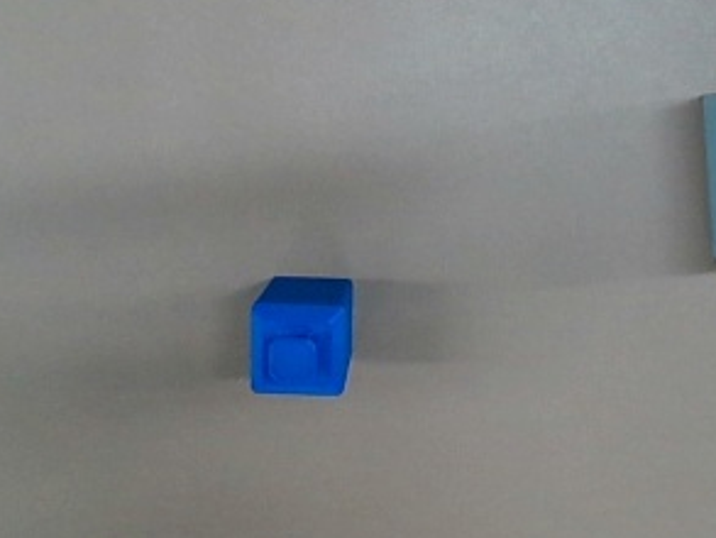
i need the depth for the point at column 560, row 260
No need to be exact.
Answer: about 52cm
From where this photo was taken, how far away is the point at column 252, row 397? No need to be exact.
Answer: about 54cm
depth from camera for the point at column 50, row 431
No need to be exact.
Answer: about 55cm
How far from the point at column 560, row 260 is the point at column 321, row 280? No need to be exact.
Answer: about 13cm
